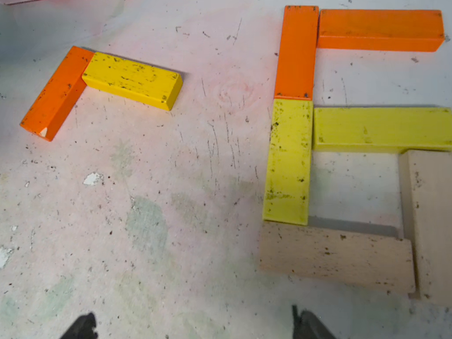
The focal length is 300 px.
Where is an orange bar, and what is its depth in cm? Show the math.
Location: (402, 30)
Opposite edges: (381, 10), (381, 50)
Apparent size = 50 - 10 = 40 px
True size: about 3.1 cm
Distance from the camera = focal length * true size / apparent size = 300 * 3.1 / 40 = 23.2 cm
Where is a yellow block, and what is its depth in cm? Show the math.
Location: (146, 84)
Opposite edges: (127, 97), (137, 62)
Apparent size = sqrt((137 - 127)^2 + (97 - 62)^2) = 36 px
True size: about 3.2 cm
Distance from the camera = focal length * true size / apparent size = 300 * 3.2 / 36 = 26.7 cm
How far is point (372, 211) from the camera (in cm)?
20.5
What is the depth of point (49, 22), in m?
0.34
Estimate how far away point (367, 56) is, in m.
0.25
